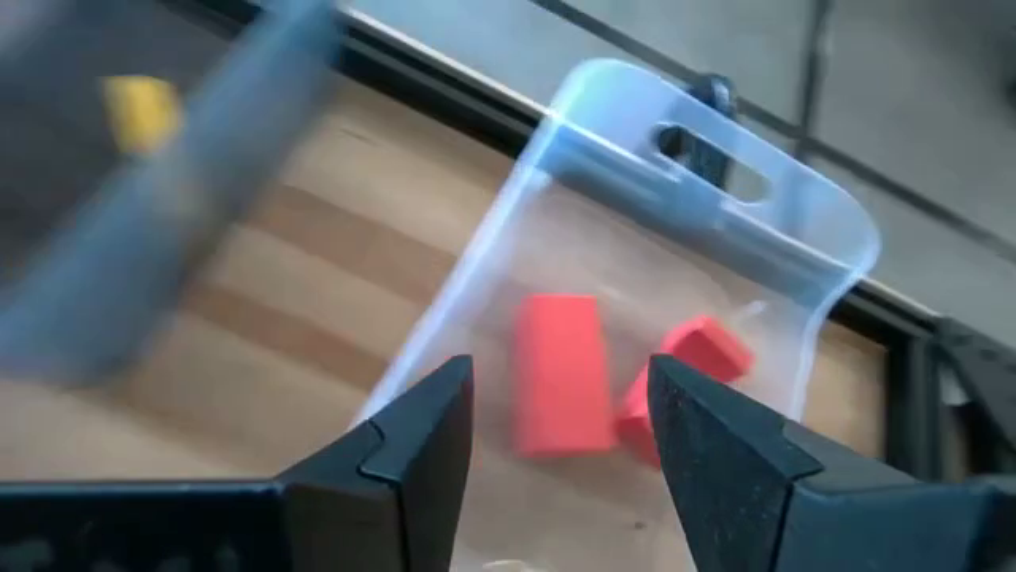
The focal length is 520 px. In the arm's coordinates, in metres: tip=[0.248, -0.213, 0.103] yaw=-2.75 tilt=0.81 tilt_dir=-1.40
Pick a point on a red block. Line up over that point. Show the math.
Red block: at (562, 410)
Going straight down, the gripper lands at: (479, 447)
Gap right in the image ~ 0.026 m
Gap up in the image ~ 0.010 m
Image right, in the arm's axes = (cos(yaw), sin(yaw)) = (cos(-2.75), sin(-2.75)) = (-0.924, -0.382)
Image up, in the arm's axes = (-sin(yaw), cos(yaw)) = (0.382, -0.924)
Move = gap right * image right + gap up * image up = 0.026 * (-0.924, -0.382) + 0.010 * (0.382, -0.924) = (-0.020, -0.019) m
New position = tip + move = (0.248, -0.213) + (-0.020, -0.019) = (0.228, -0.232) m
Distance to move = sqrt((-0.020)**2 + (-0.019)**2) = 0.028 m
Lined up to begin with (within 0.02 m)? 0.028 >= 0.02, so no
